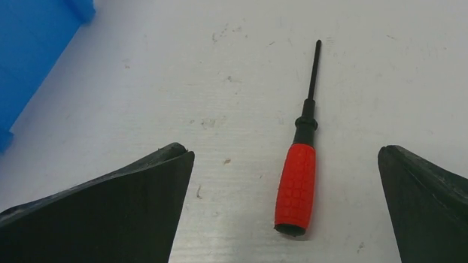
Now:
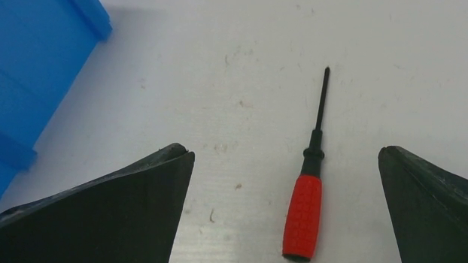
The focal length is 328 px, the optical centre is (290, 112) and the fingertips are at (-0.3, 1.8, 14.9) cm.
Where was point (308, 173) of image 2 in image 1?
[301, 142]
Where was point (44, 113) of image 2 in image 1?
[22, 94]
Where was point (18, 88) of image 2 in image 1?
out of view
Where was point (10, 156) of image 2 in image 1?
out of view
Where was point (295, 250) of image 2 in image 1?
[288, 220]
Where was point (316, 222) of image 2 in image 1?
[310, 191]
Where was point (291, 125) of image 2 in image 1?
[282, 97]
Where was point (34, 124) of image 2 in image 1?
[12, 105]
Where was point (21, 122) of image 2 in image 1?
out of view
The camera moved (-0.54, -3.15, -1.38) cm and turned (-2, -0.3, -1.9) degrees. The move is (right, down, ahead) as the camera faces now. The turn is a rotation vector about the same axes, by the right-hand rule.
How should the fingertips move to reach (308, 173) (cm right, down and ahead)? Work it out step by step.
Same point in image 1: (301, 142)
Lens distortion: small
With the camera's turn undone = (301, 142) rotated by (2, 0.3, 1.9) degrees = (302, 131)
Shift in y = 131 − 173 = -42 px
Pixels from centre = 131 − 112 = 19 px
Depth = (focal length × move down − pixels from centre × move ahead) ÷ shift = (328 × (-3.15) − 19 × (-1.38)) ÷ (-42) = (-1033.2 − (-26.22)) ÷ (-42) = -1006.98 ÷ (-42) = 24.0 cm
Right of the camera = (x − centre x) × depth ÷ focal length = (308 − 290) × 24.0 ÷ 328 = 1.3 cm
Down from the camera = (y − centre y) × depth ÷ focal length = (173 − 112) × 24.0 ÷ 328 = 4.5 cm
From the fingertips = (right, down, depth) − fingertips = (1.3, 4.5, 24.0) − (-0.3, 1.8, 14.9) = (1.6, 2.7, 9.1) cm
Between the fingers? no
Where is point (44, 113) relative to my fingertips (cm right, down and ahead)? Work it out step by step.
Same point in image 1: (22, 94)
Lens distortion: small
With the camera's turn undone = (22, 94) rotated by (2, 0.3, 1.9) degrees = (25, 74)
Shift in y = 74 − 113 = -39 px
Pixels from centre = 74 − 112 = -38 px
Depth = (focal length × move down − pixels from centre × move ahead) ÷ shift = (328 × (-3.15) − (-38) × (-1.38)) ÷ (-39) = (-1033.2 − 52.44) ÷ (-39) = -1085.64 ÷ (-39) = 27.8 cm
Right of the camera ≈ -21.3 cm
Down from the camera ≈ 0.1 cm
From the fingertips = (right, down, depth) − fingertips = (-21.3, 0.1, 27.8) − (-0.3, 1.8, 14.9) = (-21.0, -1.7, 12.9) cm
Between the fingers? no
